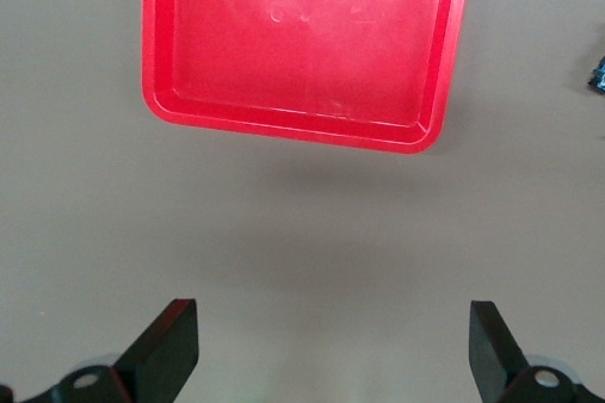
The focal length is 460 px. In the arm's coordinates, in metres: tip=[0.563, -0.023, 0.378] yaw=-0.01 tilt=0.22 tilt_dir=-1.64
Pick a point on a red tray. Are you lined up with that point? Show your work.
Red tray: pixel (303, 0)
Going straight down, the gripper lands at: (358, 89)
Offset right in the image ≈ -0.058 m
Offset up in the image ≈ 0.099 m
Image right, in the arm's axes = (cos(yaw), sin(yaw)) = (cos(-0.01), sin(-0.01)) = (1.000, -0.010)
Image up, in the arm's axes = (-sin(yaw), cos(yaw)) = (0.010, 1.000)
Move = offset right · image right + offset up · image up = -0.058 · (1.000, -0.010) + 0.099 · (0.010, 1.000) = (-0.057, 0.100) m
Target = tip + move = (0.563, -0.023) + (-0.057, 0.100) = (0.506, 0.077) m
Distance to move = √((-0.057)² + 0.100²) = 0.115 m
Lined up (within 0.02 m)? 0.115 ≥ 0.02, so no
